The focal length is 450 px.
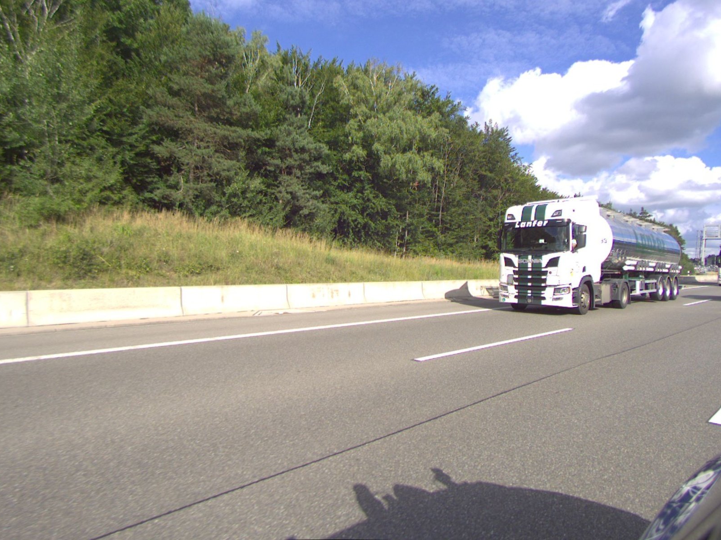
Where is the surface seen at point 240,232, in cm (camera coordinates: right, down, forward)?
(-534, -160, 1965)

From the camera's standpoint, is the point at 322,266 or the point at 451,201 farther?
the point at 451,201

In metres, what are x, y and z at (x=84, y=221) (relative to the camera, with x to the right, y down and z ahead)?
(-10.18, -1.73, 15.91)

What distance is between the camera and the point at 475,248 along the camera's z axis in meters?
66.1

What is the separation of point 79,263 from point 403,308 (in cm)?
1071

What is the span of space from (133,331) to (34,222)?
8.00 metres

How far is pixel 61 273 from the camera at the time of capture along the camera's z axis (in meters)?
13.5

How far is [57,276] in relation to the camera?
1343 centimetres

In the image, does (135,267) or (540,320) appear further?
(135,267)

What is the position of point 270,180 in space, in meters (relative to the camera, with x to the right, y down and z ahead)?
(-6.23, -5.91, 30.42)

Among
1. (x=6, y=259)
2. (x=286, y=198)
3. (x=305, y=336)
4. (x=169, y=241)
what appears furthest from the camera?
(x=286, y=198)

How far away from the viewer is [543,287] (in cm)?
1476

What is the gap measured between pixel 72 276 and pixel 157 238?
11.9 feet

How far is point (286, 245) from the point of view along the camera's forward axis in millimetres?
20392

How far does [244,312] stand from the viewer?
42.2ft

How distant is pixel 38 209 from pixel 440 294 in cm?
1565

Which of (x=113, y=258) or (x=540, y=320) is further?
(x=113, y=258)

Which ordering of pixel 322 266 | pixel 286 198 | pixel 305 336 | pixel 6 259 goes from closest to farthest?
pixel 305 336 → pixel 6 259 → pixel 322 266 → pixel 286 198

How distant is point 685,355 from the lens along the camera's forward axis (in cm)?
787

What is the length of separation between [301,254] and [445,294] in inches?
267

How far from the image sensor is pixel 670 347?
335 inches

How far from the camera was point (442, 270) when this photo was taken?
27992mm

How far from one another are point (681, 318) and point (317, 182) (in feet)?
84.6
